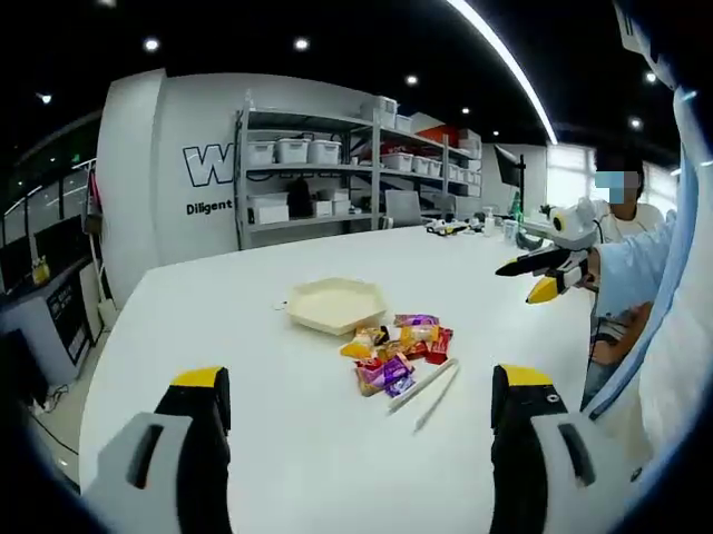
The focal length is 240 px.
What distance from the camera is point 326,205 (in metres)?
2.594

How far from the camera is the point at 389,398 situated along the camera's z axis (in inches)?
10.78

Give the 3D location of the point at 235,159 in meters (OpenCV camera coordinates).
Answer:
(-1.368, -1.168, 2.130)

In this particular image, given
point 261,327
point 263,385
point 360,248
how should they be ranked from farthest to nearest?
point 360,248, point 261,327, point 263,385

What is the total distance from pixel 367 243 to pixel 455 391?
88.7 centimetres

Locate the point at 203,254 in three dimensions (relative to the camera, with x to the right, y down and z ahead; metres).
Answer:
(-1.721, -0.134, 2.168)

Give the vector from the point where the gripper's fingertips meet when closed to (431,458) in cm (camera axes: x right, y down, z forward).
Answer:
(7.8, 15.5, 5.7)

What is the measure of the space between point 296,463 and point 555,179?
599.8 cm

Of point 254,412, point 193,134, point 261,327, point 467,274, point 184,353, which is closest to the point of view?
point 254,412

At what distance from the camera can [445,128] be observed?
414.1 centimetres

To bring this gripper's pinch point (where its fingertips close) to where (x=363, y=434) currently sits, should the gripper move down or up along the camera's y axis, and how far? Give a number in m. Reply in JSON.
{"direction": "down", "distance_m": 0.141}

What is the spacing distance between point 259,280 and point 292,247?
15.68 inches

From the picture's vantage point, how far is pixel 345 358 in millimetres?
353

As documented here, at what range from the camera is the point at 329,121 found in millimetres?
2278

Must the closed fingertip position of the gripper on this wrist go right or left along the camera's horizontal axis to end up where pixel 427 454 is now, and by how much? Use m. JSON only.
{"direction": "right", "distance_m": 0.074}

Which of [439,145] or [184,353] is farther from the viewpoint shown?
[439,145]

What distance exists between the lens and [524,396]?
2.54 inches

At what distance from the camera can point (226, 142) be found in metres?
2.021

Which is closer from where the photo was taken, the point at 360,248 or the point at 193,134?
the point at 360,248

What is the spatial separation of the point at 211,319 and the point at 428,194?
4.281m

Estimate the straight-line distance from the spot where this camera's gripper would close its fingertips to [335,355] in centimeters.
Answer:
25.5

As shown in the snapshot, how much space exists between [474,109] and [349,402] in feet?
17.598

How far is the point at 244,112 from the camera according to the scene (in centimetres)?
155.0

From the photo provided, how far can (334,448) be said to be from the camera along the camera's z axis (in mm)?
199

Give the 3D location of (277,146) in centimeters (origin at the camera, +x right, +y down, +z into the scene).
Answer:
(-78.5, -113.9, 193.5)

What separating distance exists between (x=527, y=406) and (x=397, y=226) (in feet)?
8.988

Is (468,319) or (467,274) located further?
(467,274)
